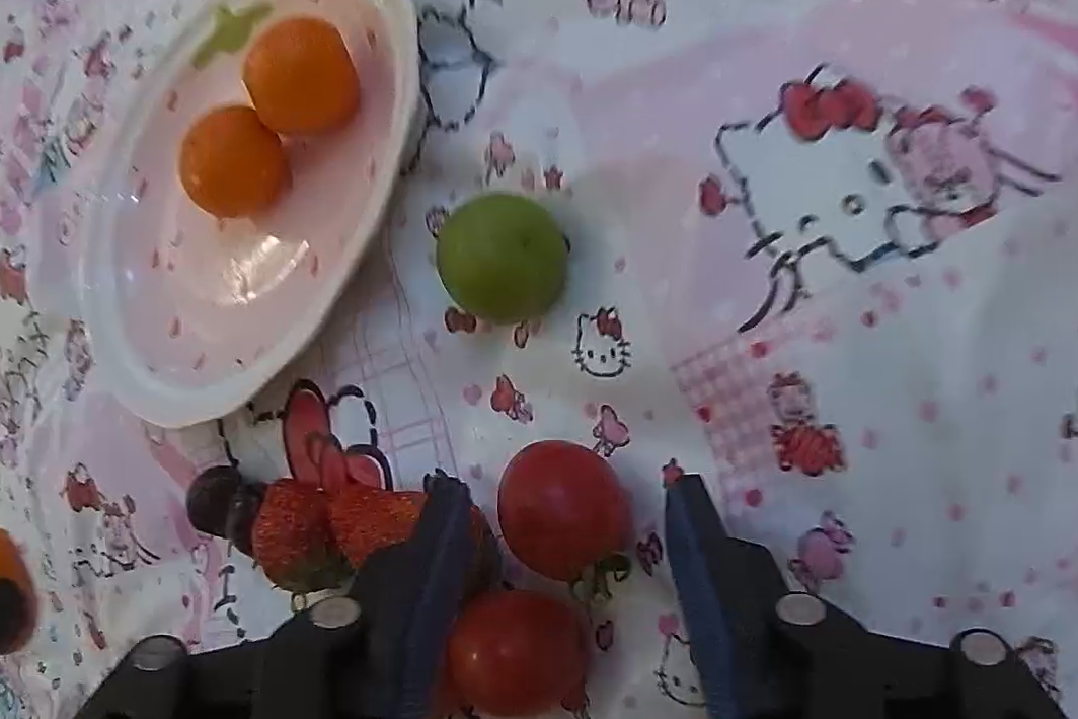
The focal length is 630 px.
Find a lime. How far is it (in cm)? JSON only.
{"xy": [503, 258], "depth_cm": 14.7}
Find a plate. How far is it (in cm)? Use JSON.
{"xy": [138, 362], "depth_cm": 21.1}
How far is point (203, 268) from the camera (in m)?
0.228
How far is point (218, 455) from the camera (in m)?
0.203
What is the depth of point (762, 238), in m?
0.130
